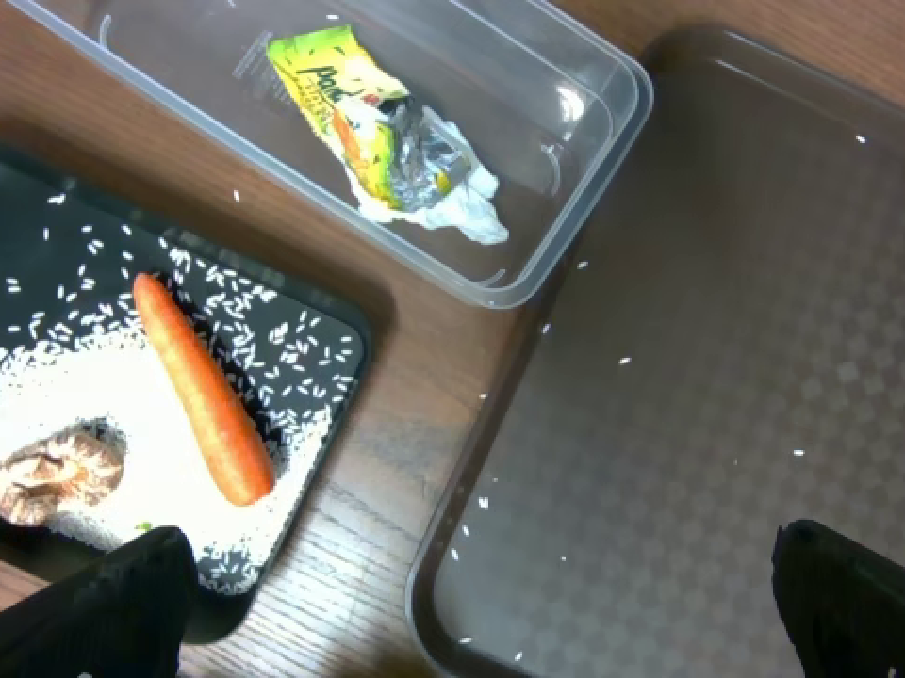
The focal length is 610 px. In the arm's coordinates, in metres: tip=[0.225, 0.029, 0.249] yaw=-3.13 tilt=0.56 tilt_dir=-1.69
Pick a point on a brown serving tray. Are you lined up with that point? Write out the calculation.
Brown serving tray: at (789, 358)
Where the gripper would land: (447, 443)
Gap right in the picture ≈ 0.203 m
Gap up in the picture ≈ 0.051 m
Picture right, in the arm's axes = (cos(yaw), sin(yaw)) = (cos(-3.13), sin(-3.13)) = (-1.000, -0.012)
Picture up, in the arm's axes = (-sin(yaw), cos(yaw)) = (0.012, -1.000)
Move = gap right × picture right + gap up × picture up = 0.203 × (-1.000, -0.012) + 0.051 × (0.012, -1.000) = (-0.202, -0.053) m
Goal = tip + move = (0.225, 0.029) + (-0.202, -0.053) = (0.023, -0.024) m
Length of the move = √((-0.202)² + (-0.053)²) = 0.209 m
Lined up (within 0.02 m)? 0.209 ≥ 0.02, so no
